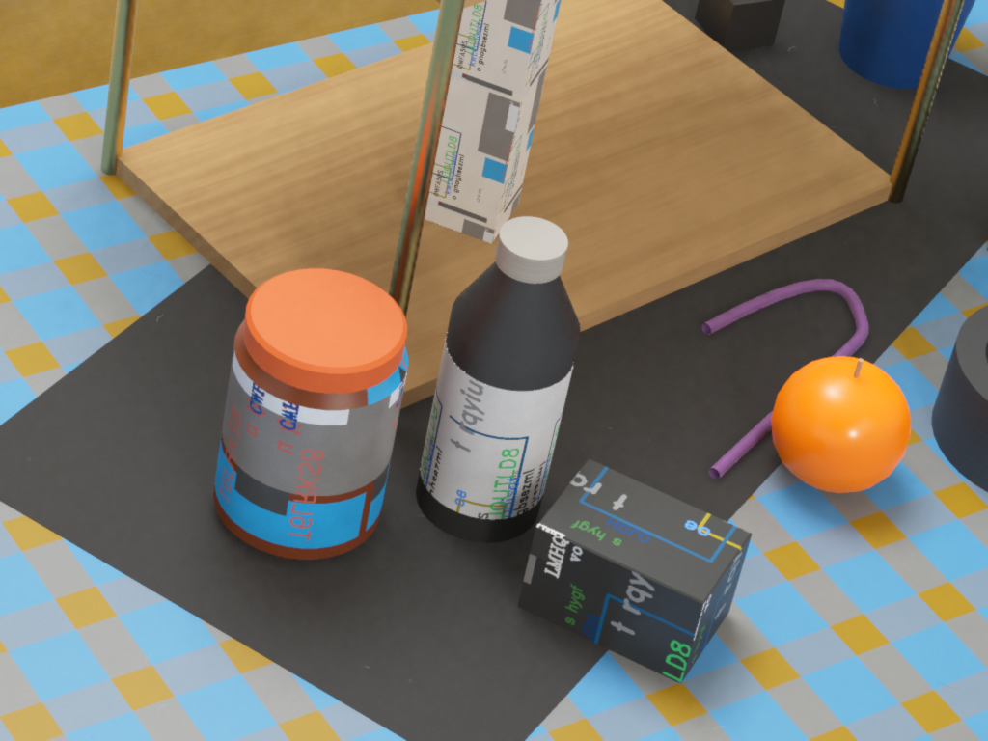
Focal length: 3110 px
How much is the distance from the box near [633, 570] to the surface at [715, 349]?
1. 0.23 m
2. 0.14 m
1
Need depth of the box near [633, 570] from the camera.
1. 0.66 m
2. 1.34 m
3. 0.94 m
2
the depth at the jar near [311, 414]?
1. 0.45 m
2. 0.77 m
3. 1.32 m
3
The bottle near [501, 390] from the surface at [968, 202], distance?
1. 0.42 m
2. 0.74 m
1
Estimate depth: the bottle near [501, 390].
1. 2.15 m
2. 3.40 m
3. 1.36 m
3
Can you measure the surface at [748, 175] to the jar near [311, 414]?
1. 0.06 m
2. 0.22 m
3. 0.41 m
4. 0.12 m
3
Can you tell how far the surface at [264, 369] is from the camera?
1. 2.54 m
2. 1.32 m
2
